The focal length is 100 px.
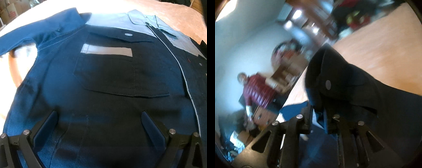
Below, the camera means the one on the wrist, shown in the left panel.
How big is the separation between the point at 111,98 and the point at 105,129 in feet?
0.116

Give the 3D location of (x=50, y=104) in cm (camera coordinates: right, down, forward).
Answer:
(-5.8, 2.3, 9.8)

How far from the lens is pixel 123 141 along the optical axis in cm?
8.0

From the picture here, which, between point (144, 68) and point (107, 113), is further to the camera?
point (144, 68)

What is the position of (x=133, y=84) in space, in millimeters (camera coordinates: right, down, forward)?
(39, 1, 125)

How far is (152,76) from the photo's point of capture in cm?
13.7

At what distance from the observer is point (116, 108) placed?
0.340ft

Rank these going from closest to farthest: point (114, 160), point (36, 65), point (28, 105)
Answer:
1. point (114, 160)
2. point (28, 105)
3. point (36, 65)

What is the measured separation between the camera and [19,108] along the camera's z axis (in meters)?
0.085

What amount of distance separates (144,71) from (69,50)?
12.5 centimetres

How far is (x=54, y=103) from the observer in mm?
100

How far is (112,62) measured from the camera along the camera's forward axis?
0.145 metres

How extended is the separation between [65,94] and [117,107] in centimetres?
6.0

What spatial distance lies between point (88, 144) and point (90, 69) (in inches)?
3.61

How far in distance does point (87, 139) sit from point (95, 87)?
0.194ft

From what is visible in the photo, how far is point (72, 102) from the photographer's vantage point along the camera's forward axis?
10.3 centimetres

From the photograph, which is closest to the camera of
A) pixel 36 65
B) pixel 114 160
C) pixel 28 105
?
pixel 114 160

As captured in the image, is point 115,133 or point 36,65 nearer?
point 115,133

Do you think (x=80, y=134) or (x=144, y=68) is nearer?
(x=80, y=134)

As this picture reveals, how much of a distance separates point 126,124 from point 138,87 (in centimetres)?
5.4

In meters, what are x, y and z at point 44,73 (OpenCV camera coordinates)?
(-0.082, -0.014, 0.120)

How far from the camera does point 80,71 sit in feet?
0.425

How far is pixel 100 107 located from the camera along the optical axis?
10.2 cm
